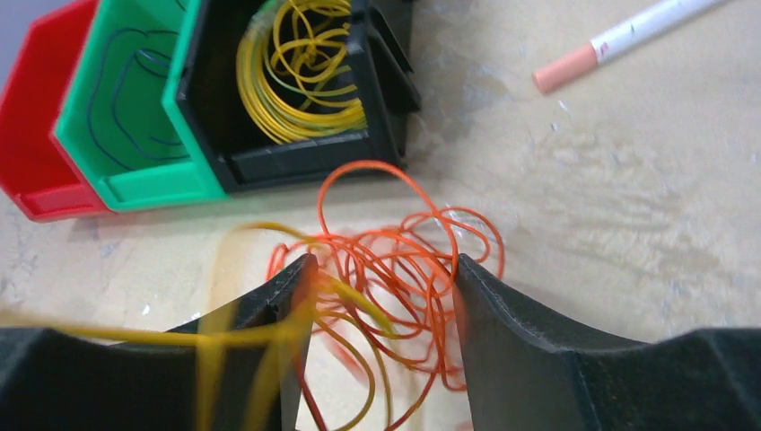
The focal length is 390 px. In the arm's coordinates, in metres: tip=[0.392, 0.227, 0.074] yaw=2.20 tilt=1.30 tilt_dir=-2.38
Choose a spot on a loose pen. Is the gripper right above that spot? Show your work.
Loose pen: at (619, 36)
Spot straight below the gripper: (434, 289)
Offset right in the picture ≈ 0.107 m
Offset up in the picture ≈ 0.116 m
Picture right, in the arm's axes = (cos(yaw), sin(yaw)) = (cos(2.20), sin(2.20)) = (-0.589, 0.808)
Picture up, in the arm's axes = (-sin(yaw), cos(yaw)) = (-0.808, -0.589)
Move = offset right × picture right + offset up × picture up = 0.107 × (-0.589, 0.808) + 0.116 × (-0.808, -0.589) = (-0.157, 0.018) m
Goal = tip + move = (0.392, 0.227) + (-0.157, 0.018) = (0.235, 0.245) m
Length of the move = √((-0.157)² + 0.018²) = 0.158 m
Lined up (within 0.02 m)? 0.158 ≥ 0.02, so no
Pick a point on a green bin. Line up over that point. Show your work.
Green bin: at (117, 162)
Spot straight below the gripper: (434, 289)
Offset right in the picture ≈ -0.221 m
Offset up in the picture ≈ 0.104 m
Picture right, in the arm's axes = (cos(yaw), sin(yaw)) = (cos(2.20), sin(2.20)) = (-0.589, 0.808)
Picture up, in the arm's axes = (-sin(yaw), cos(yaw)) = (-0.808, -0.589)
Move = offset right × picture right + offset up × picture up = -0.221 × (-0.589, 0.808) + 0.104 × (-0.808, -0.589) = (0.046, -0.240) m
Goal = tip + move = (0.392, 0.227) + (0.046, -0.240) = (0.438, -0.013) m
Length of the move = √(0.046² + (-0.240)²) = 0.244 m
Already lined up (within 0.02 m)? 0.244 ≥ 0.02, so no
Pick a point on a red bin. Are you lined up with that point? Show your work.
Red bin: at (36, 135)
Spot straight below the gripper: (434, 289)
Offset right in the picture ≈ -0.348 m
Offset up in the picture ≈ 0.159 m
Picture right, in the arm's axes = (cos(yaw), sin(yaw)) = (cos(2.20), sin(2.20)) = (-0.589, 0.808)
Picture up, in the arm's axes = (-sin(yaw), cos(yaw)) = (-0.808, -0.589)
Move = offset right × picture right + offset up × picture up = -0.348 × (-0.589, 0.808) + 0.159 × (-0.808, -0.589) = (0.076, -0.375) m
Goal = tip + move = (0.392, 0.227) + (0.076, -0.375) = (0.468, -0.148) m
Length of the move = √(0.076² + (-0.375)²) = 0.383 m
Lined up (within 0.02 m)? 0.383 ≥ 0.02, so no
